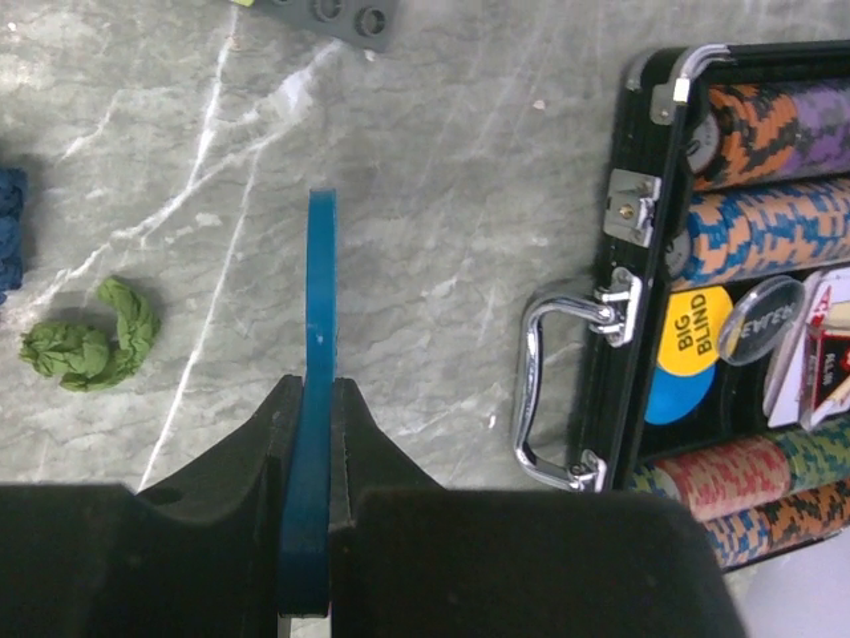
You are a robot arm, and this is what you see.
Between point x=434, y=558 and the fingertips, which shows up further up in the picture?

the fingertips

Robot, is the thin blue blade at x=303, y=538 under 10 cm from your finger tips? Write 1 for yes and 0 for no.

1

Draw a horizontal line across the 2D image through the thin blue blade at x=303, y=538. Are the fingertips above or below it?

above

